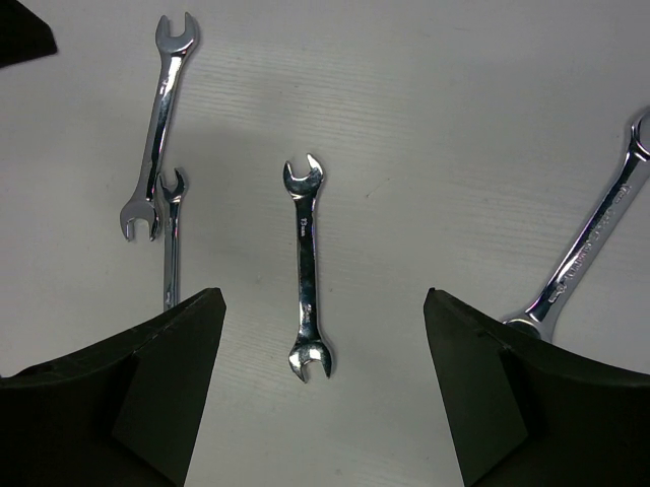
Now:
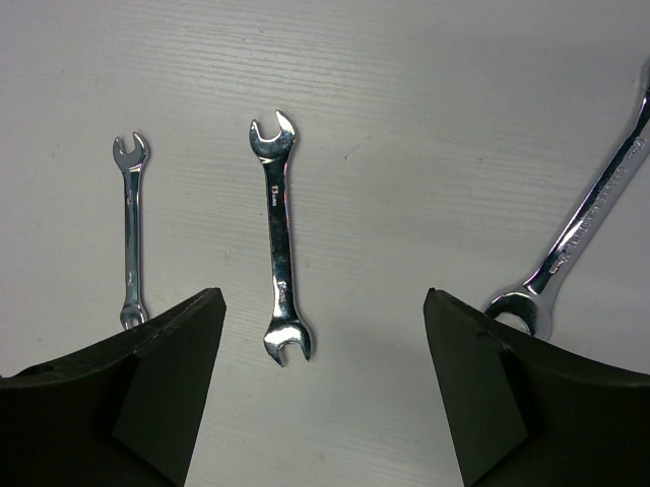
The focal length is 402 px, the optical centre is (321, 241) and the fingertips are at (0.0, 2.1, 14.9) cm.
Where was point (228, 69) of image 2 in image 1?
[266, 117]
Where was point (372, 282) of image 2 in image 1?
[389, 307]
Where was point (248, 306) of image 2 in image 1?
[275, 327]
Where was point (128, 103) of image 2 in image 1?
[174, 144]
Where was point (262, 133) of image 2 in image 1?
[294, 173]
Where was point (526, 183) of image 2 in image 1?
[527, 221]
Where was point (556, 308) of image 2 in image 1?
[555, 334]
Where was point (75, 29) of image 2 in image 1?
[135, 81]
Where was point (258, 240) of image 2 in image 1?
[288, 266]
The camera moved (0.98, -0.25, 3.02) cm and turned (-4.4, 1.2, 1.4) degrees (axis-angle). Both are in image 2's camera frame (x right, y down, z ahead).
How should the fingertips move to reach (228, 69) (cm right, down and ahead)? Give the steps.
In image 1: (266, 117)
Lens distortion: small
Without the rotation = (266, 117) rotated by (4.4, -1.2, -1.4) degrees = (252, 83)
Shift in x = 252 - 228 = 24 px
Pixels from centre = 252 - 321 = -69 px
Depth = (focal length * move right - pixels from centre * move ahead) / shift = (402 * 0.98 - (-69) * 3.02) / 24 = (393.96 - (-208.38)) / 24 = 602.34 / 24 = 25.1 cm
Right of the camera: about -5.9 cm
Down from the camera: about -10.9 cm
Offset = (right, down, depth) - fingertips = (-5.9, -10.9, 25.1) - (0.0, 2.1, 14.9) = (-5.9, -13.0, 10.2) cm
Would the fingertips close on that exact spot? no
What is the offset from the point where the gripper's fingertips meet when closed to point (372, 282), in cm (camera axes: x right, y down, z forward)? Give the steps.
In image 1: (389, 307)
Lens distortion: small
Without the rotation = (389, 307) rotated by (4.4, -1.2, -1.4) degrees = (381, 274)
Shift in x = 381 - 372 = 9 px, too small to triangulate
Depth: about 24.0 cm
Right of the camera = (x - centre x) * depth / focal length = (372 - 321) * 24.0 / 402 = 3.0 cm
Down from the camera = (y - centre y) * depth / focal length = (282 - 241) * 24.0 / 402 = 2.4 cm
Offset = (right, down, depth) - fingertips = (3.0, 2.4, 24.0) - (0.0, 2.1, 14.9) = (3.0, 0.3, 9.1) cm
Would the fingertips close on that exact spot? no
